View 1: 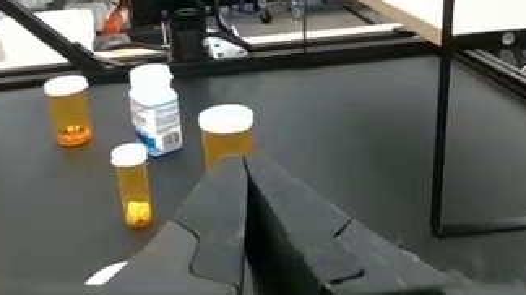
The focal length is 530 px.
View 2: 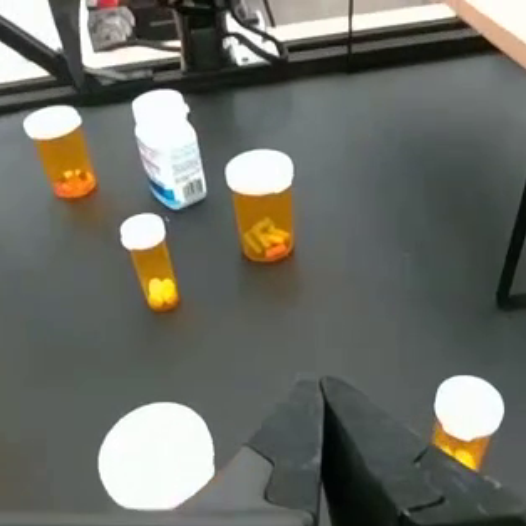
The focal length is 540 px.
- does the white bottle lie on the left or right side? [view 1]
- left
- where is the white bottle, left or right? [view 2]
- left
